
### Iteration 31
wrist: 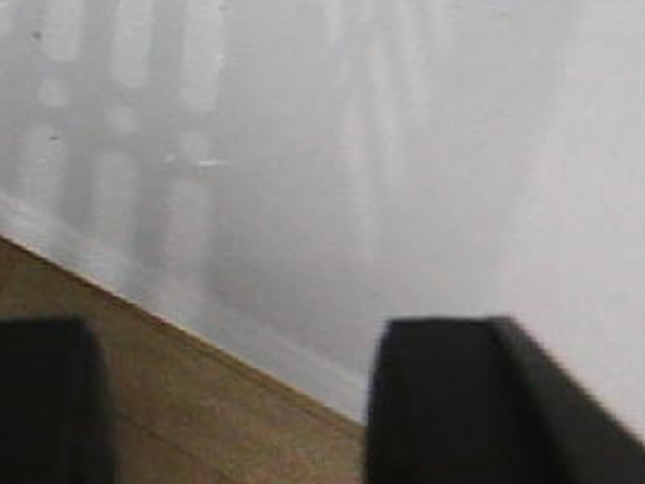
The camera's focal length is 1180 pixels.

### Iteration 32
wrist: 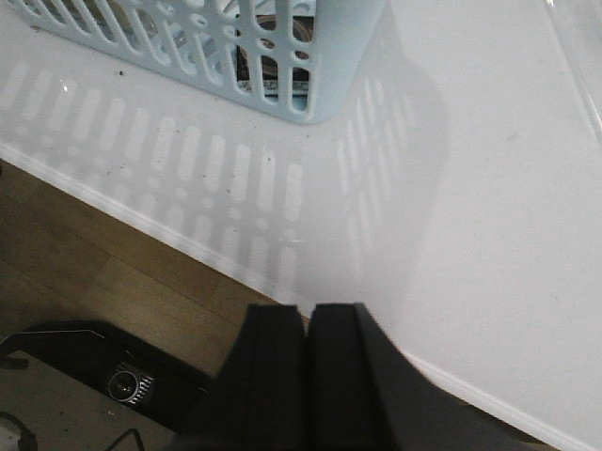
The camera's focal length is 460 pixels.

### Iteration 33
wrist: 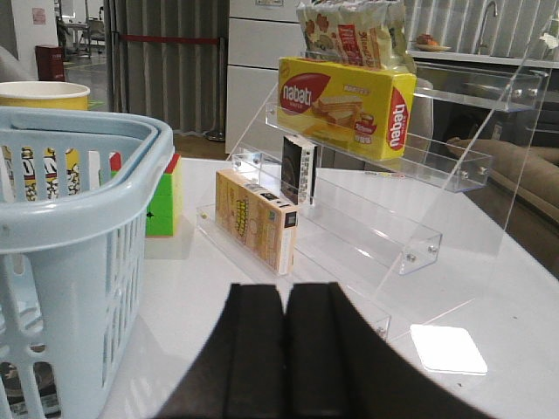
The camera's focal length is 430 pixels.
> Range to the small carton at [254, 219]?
516 mm
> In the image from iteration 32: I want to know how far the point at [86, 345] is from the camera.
968 mm
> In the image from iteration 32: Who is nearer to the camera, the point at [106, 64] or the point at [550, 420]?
the point at [550, 420]
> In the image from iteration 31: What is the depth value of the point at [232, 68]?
315 mm
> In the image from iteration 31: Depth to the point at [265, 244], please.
307 mm
